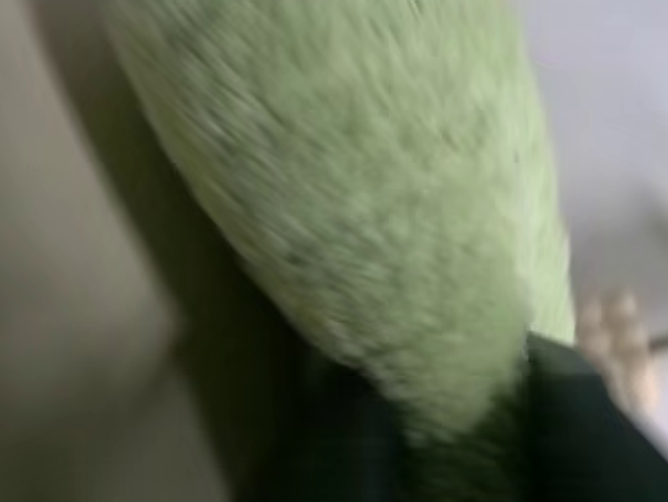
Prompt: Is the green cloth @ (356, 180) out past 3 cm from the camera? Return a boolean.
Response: True

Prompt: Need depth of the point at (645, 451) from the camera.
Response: It's 6.9 cm away.

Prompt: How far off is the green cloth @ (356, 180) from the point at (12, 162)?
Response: Somewhere around 3.4 cm.

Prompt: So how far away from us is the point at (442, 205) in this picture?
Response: The camera is 6.7 cm from the point at (442, 205).

